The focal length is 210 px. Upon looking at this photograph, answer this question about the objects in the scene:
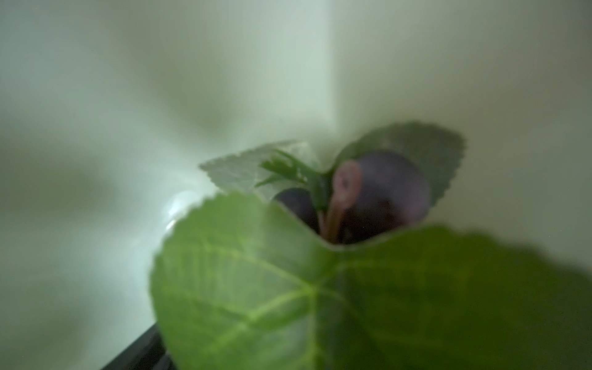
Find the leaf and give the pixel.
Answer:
(288, 304)

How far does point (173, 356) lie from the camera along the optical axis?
0.048 meters

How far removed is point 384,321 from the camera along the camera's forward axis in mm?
43

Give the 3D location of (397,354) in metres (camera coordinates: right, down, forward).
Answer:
(0.021, 0.029, 0.041)

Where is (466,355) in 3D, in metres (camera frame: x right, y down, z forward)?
(0.033, 0.028, 0.038)

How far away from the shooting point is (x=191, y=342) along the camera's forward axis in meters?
0.046

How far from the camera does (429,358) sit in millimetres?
39

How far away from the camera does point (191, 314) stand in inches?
1.87

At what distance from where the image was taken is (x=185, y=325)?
48mm

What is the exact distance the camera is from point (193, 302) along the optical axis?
0.048 m

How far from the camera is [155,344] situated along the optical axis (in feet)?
0.223
